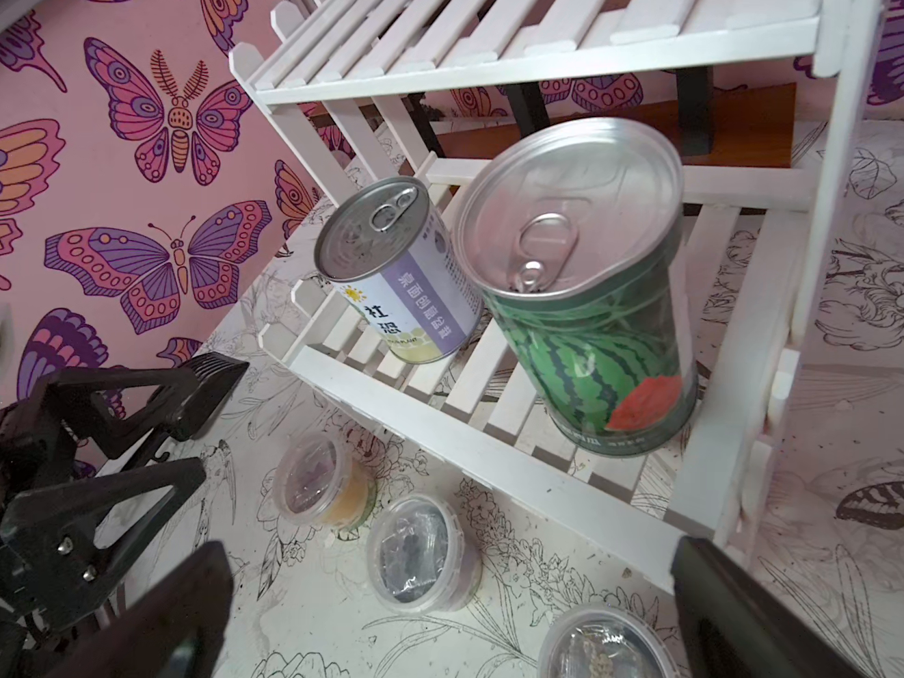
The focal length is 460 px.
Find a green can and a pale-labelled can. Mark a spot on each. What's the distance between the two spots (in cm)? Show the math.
Green can: pixel (567, 237), depth ≈ 14.5 cm
Pale-labelled can: pixel (385, 240), depth ≈ 25.1 cm
Difference across the image ≈ 7.4 cm
Depth difference = 25.1 - 14.5 = 10.6 cm
Total distance = sqrt(difference across the image^2 + depth difference^2) = sqrt(7.4^2 + 10.6^2) = 12.9 cm
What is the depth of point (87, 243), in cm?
61.2
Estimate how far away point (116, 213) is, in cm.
62.9
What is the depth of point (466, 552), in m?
0.316
